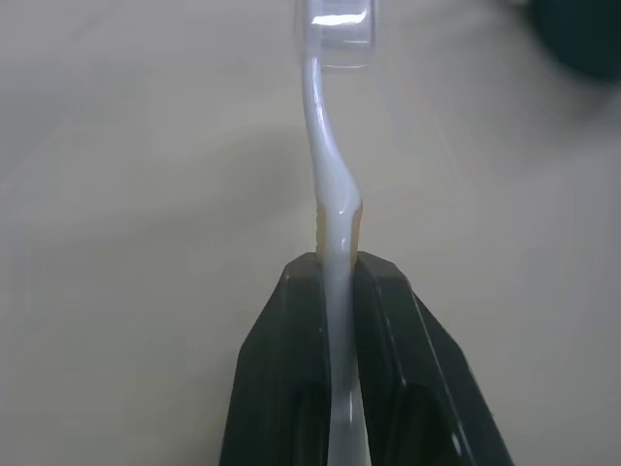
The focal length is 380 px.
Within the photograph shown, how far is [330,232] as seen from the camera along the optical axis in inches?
3.64

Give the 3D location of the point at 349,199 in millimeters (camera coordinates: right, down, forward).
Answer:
(10, -9, 95)

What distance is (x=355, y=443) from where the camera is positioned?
0.081 m

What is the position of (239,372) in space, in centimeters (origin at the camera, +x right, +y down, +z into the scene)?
(-1.1, 2.2, 6.1)

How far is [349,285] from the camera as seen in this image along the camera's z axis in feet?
0.280

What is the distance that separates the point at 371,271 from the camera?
7.8cm

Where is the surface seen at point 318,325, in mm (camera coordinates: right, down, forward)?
(1, 15, 63)

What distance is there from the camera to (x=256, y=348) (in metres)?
0.063

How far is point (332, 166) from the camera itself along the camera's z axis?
0.324 feet

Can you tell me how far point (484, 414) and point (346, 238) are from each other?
47 mm

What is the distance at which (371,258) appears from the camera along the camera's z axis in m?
0.084

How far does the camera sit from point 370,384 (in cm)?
6.6

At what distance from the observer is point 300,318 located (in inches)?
2.56

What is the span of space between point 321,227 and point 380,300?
1.25 inches
